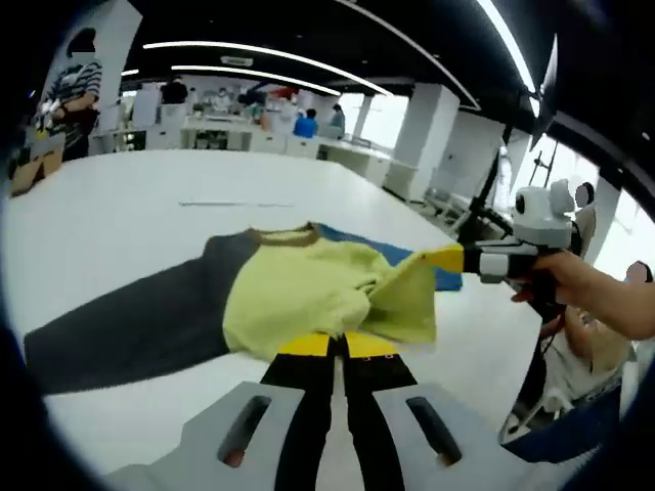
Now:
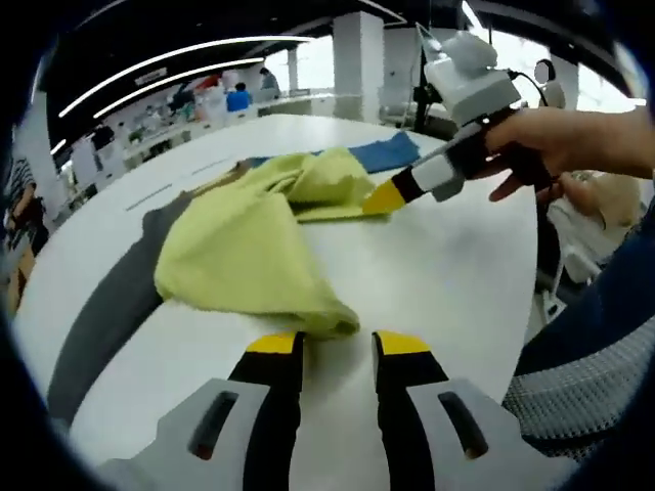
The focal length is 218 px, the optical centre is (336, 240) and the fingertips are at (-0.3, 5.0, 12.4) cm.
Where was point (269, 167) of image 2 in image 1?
[342, 249]
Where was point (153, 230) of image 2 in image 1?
[216, 258]
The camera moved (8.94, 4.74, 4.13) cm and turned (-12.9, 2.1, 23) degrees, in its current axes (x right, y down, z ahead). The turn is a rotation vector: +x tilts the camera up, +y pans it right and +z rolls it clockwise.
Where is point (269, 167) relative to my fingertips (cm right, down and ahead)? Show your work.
Same point in image 1: (342, 249)
Lens distortion: too large to triangulate
Estimated depth ≈ 31.1 cm
Right of the camera ≈ -10.3 cm
Down from the camera ≈ -11.3 cm
Offset = (right, down, depth) - fingertips = (-10.3, -11.3, 31.1) - (-0.3, 5.0, 12.4) = (-10.0, -16.3, 18.7) cm
Would the fingertips close on that exact spot? no
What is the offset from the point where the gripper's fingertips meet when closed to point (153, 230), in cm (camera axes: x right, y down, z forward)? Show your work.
Same point in image 1: (216, 258)
Lens distortion: too large to triangulate
Estimated depth ≈ 20.6 cm
Right of the camera ≈ -23.7 cm
Down from the camera ≈ -1.3 cm
Offset = (right, down, depth) - fingertips = (-23.7, -1.3, 20.6) - (-0.3, 5.0, 12.4) = (-23.4, -6.3, 8.2) cm
Would the fingertips close on that exact spot? no
